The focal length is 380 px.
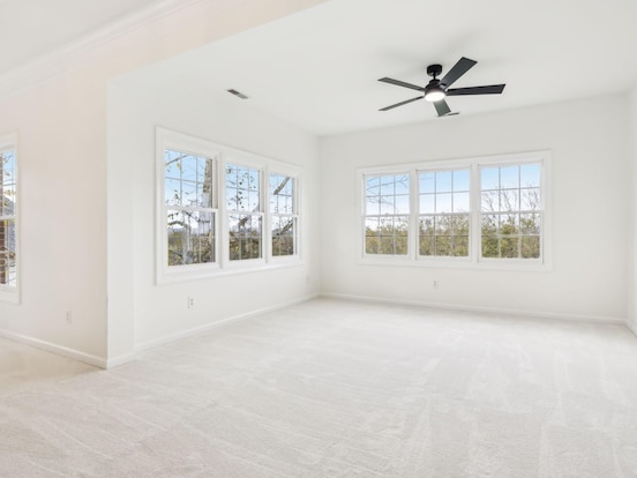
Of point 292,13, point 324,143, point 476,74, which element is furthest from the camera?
point 324,143

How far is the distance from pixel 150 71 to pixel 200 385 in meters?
2.63

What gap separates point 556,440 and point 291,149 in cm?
498

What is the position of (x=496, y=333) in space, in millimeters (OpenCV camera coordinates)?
(2038, 1076, 4340)

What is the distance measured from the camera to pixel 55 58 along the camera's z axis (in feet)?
11.9

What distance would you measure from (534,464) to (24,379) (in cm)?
365

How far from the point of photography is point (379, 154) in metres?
6.27

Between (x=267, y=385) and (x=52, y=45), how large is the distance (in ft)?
11.7

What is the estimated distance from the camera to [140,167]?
379 cm

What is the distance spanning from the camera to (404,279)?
19.9ft

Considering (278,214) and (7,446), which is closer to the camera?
(7,446)

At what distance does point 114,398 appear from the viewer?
8.86 ft

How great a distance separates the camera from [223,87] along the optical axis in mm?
4328

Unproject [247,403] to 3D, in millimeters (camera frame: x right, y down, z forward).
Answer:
(-484, 1124, 2607)

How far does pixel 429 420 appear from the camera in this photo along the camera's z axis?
236cm

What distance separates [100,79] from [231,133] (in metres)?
1.69

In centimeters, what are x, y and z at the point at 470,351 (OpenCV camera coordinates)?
(148, 110, 370)

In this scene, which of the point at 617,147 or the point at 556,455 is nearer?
the point at 556,455

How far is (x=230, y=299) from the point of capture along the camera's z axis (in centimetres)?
484

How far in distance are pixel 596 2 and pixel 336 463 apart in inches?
142

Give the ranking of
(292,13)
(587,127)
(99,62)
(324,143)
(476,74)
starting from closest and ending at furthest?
(292,13) → (99,62) → (476,74) → (587,127) → (324,143)

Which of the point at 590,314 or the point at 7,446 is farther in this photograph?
the point at 590,314

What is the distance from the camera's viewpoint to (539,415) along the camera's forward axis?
2.41 meters
